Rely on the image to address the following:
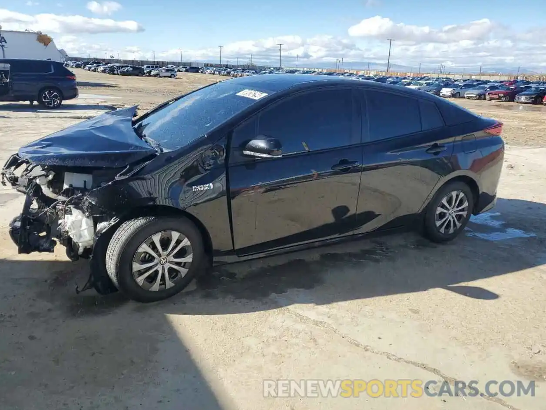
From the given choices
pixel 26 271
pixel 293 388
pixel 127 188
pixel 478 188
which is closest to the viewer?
pixel 293 388

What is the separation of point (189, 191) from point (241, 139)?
0.60 metres

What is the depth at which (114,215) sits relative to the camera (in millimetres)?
3150

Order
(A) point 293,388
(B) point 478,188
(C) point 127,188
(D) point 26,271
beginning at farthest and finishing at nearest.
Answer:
1. (B) point 478,188
2. (D) point 26,271
3. (C) point 127,188
4. (A) point 293,388

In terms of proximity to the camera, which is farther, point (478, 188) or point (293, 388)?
point (478, 188)

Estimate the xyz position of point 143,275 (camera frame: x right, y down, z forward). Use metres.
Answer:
(-0.98, 0.53, 3.26)

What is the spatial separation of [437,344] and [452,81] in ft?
199

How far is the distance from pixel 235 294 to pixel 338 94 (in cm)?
201

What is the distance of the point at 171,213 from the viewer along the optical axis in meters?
3.31

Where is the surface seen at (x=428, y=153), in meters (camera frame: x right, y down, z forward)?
(1.56, -0.52, 4.36)

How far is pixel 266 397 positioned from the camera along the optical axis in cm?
254

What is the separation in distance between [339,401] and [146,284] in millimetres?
1652

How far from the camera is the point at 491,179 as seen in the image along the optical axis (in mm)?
4922

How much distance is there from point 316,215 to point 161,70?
53259 mm

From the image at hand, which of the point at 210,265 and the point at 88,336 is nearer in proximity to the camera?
the point at 88,336

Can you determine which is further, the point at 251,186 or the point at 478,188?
the point at 478,188

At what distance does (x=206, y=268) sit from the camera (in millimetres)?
3997

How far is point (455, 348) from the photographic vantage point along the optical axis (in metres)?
3.06

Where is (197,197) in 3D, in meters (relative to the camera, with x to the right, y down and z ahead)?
(-0.58, -0.06, 3.30)

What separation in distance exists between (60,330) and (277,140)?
2097 millimetres

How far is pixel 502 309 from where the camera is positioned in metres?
3.60

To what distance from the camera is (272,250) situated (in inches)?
148

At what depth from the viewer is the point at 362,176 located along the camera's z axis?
3991 millimetres
